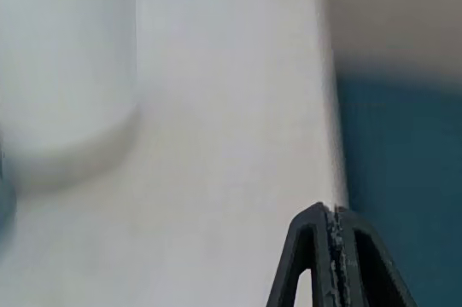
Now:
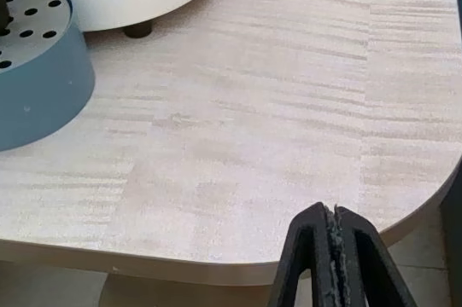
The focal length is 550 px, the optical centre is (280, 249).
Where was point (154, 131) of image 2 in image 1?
[70, 250]
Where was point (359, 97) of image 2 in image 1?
[253, 223]
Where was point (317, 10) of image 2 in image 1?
[219, 143]
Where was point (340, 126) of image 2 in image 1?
[237, 249]
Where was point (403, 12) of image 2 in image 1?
[292, 148]
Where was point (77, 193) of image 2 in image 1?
out of view
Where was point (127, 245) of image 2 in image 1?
out of view
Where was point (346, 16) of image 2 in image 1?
[243, 150]
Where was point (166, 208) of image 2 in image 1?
out of view
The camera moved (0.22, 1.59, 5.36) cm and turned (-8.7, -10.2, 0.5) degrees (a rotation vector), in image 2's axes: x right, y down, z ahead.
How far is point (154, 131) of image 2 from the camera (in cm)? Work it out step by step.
Same point in image 1: (70, 250)
Lens distortion: small
Corrected for the turn = (70, 250) rotated by (8.7, 10.2, -0.5) degrees = (174, 169)
Disparity in y = 169 - 131 = 38 px
Pixels from centre = 169 - 249 = -80 px
Depth = (focal length * move down - pixels from centre * move ahead) / disparity = (550 * 1.59 - (-80) * 5.36) / 38 = (874.5 - (-428.8)) / 38 = 1303.3 / 38 = 34.3 cm
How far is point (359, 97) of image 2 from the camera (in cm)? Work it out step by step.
Same point in image 1: (253, 223)
Lens distortion: small
Corrected for the turn = (253, 223) rotated by (8.7, 10.2, -0.5) degrees = (351, 137)
Disparity in y = 137 - 97 = 40 px
Pixels from centre = 137 - 249 = -112 px
Depth = (focal length * move down - pixels from centre * move ahead) / disparity = (550 * 1.59 - (-112) * 5.36) / 40 = (874.5 - (-600.32)) / 40 = 1474.82 / 40 = 36.9 cm
